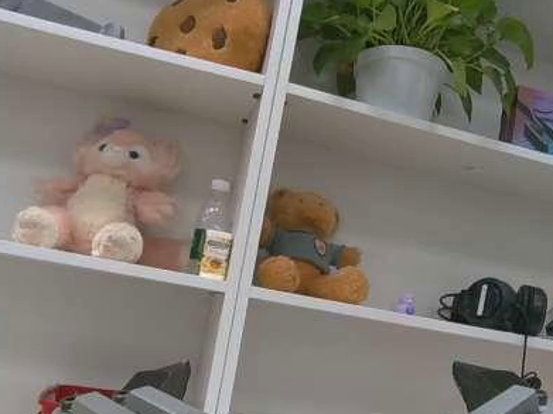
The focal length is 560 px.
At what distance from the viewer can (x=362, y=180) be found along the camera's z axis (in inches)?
47.13

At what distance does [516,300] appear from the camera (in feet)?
3.259

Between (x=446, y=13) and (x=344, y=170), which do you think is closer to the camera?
(x=446, y=13)

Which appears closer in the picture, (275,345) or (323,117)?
(323,117)

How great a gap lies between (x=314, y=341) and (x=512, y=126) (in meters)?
0.592

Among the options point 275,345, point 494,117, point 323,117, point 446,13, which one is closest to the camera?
point 446,13

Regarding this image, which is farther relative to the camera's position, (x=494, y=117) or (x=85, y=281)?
(x=494, y=117)

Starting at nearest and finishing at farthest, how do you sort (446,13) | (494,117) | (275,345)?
(446,13), (275,345), (494,117)

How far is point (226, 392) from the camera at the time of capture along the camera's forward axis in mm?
841

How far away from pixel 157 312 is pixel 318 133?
18.60 inches

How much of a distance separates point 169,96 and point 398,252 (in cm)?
57.1

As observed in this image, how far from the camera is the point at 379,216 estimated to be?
119.3cm

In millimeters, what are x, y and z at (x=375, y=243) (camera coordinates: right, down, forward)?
(214, 80, 1182)

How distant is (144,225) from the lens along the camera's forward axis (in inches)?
38.68

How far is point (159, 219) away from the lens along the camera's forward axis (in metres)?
0.972

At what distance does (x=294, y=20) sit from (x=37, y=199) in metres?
0.576

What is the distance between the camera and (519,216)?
1264 millimetres

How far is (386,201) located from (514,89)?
0.335 metres

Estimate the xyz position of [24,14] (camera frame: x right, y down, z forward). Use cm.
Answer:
(-38.2, -29.1, 87.2)

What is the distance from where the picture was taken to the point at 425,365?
1162 mm

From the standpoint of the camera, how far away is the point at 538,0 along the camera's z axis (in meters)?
1.118

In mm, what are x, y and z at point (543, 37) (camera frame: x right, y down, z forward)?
(598, -379, 1236)

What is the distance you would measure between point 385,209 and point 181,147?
450mm
